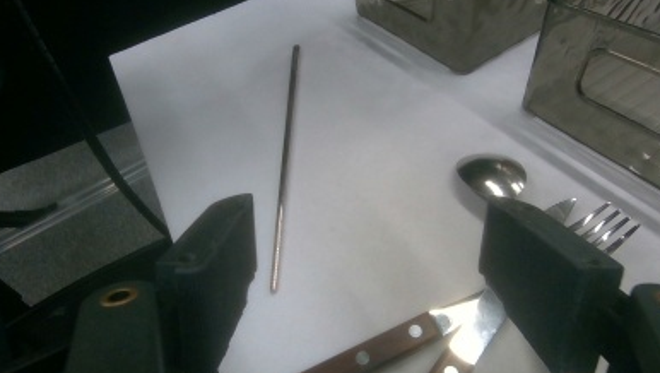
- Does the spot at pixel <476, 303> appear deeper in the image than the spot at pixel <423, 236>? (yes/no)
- No
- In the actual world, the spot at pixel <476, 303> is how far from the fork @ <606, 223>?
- About 3.4 in apart.
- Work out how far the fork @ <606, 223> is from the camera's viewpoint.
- About 7.5 in.
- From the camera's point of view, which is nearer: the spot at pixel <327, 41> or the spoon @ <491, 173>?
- The spoon @ <491, 173> is nearer the lens.
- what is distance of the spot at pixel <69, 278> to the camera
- The camera is 40.8 in from the spot at pixel <69, 278>.
